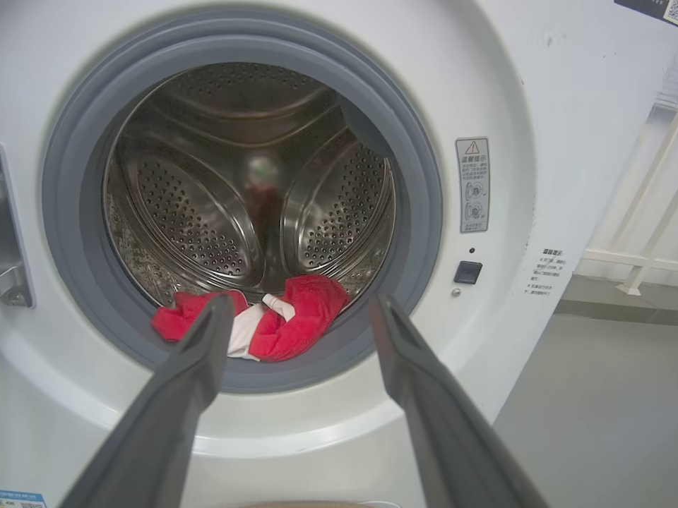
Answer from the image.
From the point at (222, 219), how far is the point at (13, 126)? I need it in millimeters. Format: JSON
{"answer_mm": 416}
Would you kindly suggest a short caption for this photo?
Gripper reaching toward an open washing machine
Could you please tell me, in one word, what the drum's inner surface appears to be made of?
Metal
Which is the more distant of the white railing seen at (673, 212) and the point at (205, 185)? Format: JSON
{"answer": "white railing seen at (673, 212)"}
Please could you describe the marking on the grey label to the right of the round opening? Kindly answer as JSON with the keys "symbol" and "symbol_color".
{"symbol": "warning triangle", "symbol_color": "red"}
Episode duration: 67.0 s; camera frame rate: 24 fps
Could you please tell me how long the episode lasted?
The episode lasted 67.0 s.
